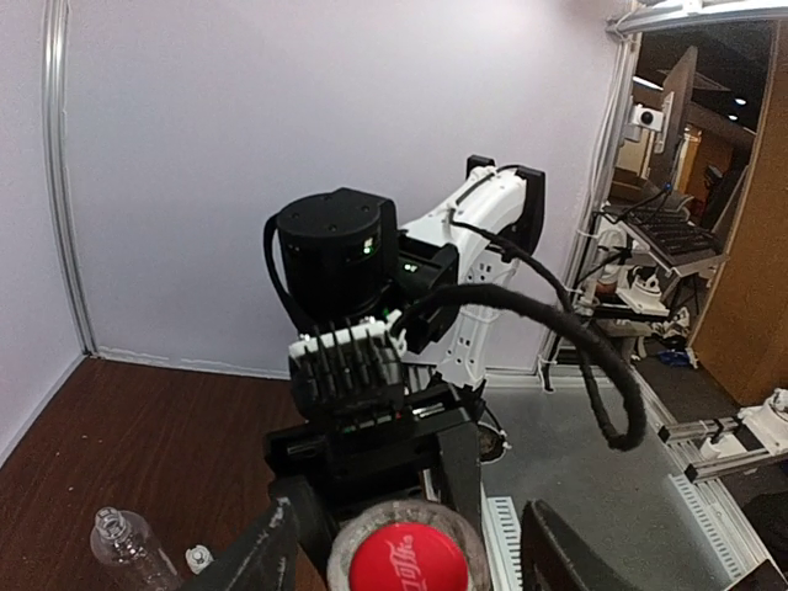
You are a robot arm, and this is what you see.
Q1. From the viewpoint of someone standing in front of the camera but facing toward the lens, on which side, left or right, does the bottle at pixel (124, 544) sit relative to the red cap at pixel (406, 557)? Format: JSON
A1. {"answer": "right"}

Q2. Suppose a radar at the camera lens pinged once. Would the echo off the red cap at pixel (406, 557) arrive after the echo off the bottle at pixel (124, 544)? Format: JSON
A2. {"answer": "no"}

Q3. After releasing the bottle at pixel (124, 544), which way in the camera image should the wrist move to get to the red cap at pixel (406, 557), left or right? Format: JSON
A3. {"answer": "right"}

